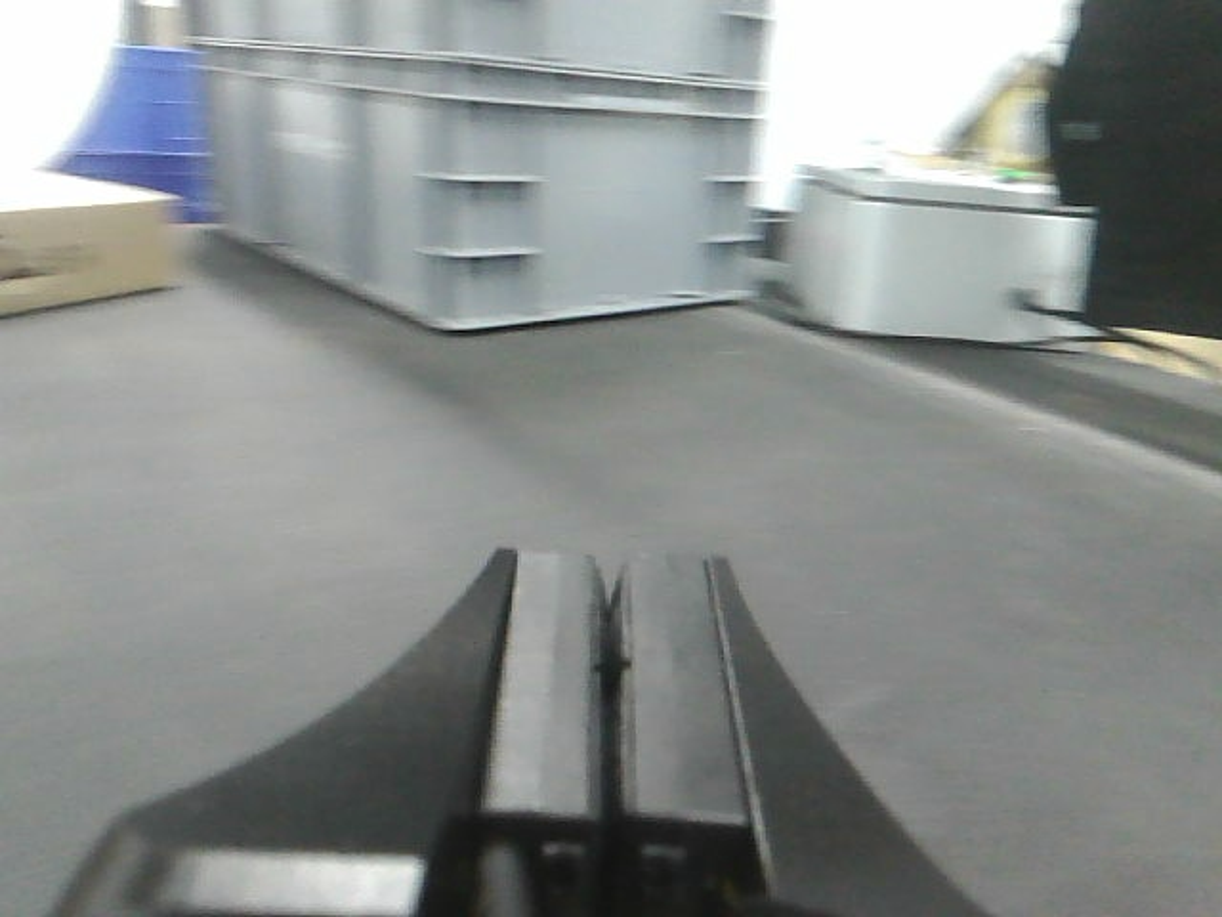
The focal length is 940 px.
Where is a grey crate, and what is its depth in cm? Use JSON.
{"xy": [478, 153], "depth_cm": 79.9}
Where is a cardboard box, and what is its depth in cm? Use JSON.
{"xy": [77, 237], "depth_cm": 82.4}
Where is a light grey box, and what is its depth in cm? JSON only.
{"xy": [934, 251], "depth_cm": 91.0}
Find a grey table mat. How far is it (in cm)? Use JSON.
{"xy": [287, 497], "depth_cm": 49.6}
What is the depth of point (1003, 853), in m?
0.291
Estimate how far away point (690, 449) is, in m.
0.610
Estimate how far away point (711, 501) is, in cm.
53.7
